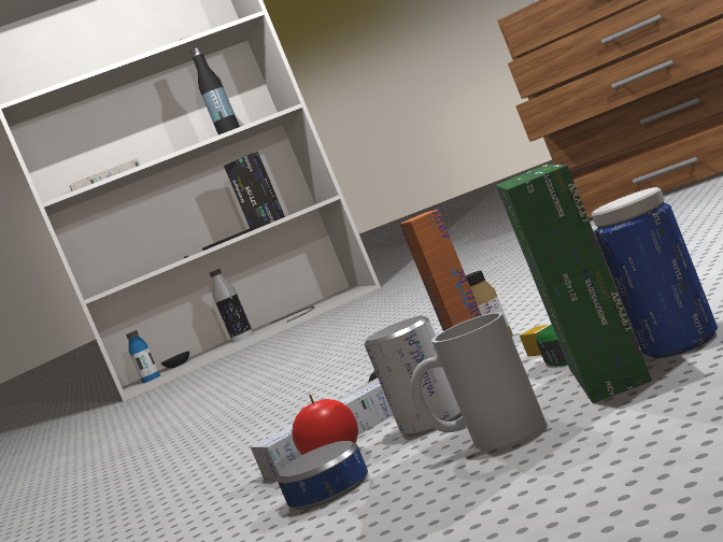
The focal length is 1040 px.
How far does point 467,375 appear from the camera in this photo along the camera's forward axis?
92.8cm

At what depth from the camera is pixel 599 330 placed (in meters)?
0.94

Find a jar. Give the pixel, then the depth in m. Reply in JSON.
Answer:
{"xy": [654, 274], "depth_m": 0.978}

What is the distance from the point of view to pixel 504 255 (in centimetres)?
231.4

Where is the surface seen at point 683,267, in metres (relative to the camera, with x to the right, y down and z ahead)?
(0.304, -0.004, 0.983)

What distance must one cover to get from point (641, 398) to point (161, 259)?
2.08 meters

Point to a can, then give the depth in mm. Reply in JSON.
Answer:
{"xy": [322, 475], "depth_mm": 970}

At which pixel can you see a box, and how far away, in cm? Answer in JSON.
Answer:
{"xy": [440, 269], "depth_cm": 125.1}

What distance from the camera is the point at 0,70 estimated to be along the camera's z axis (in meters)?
2.73

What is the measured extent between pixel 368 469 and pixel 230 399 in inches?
33.71

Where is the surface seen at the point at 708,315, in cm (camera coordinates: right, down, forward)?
(33.0, 4.2, 99.3)

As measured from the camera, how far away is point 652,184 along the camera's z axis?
2.20 m

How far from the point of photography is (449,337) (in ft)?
3.22

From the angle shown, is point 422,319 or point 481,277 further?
point 481,277

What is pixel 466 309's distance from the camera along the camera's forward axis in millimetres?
1258

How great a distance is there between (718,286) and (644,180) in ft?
3.30

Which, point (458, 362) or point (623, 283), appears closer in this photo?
point (458, 362)

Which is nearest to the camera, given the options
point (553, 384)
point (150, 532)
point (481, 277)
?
point (553, 384)

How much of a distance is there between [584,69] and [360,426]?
1.44 m

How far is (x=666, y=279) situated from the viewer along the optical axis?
97.7 centimetres
